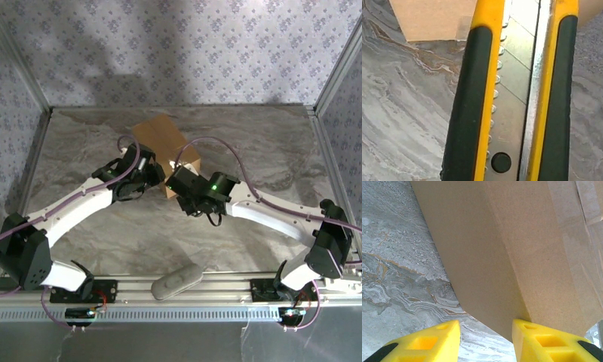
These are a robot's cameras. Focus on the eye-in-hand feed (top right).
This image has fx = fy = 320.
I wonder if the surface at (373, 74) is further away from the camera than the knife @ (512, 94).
yes
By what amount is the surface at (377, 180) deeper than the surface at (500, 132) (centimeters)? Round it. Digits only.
15
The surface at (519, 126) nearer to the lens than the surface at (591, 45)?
yes
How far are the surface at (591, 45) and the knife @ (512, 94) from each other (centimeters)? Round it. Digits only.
21
